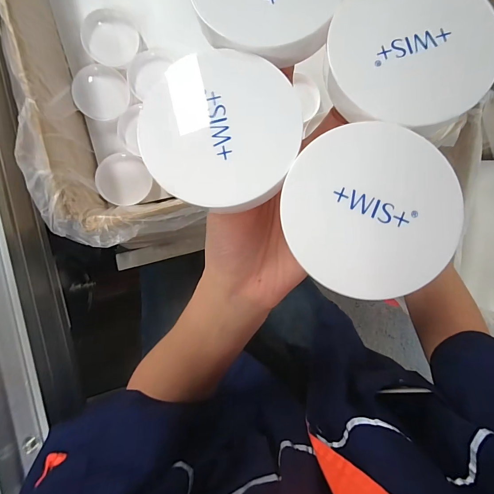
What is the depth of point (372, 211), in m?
0.126
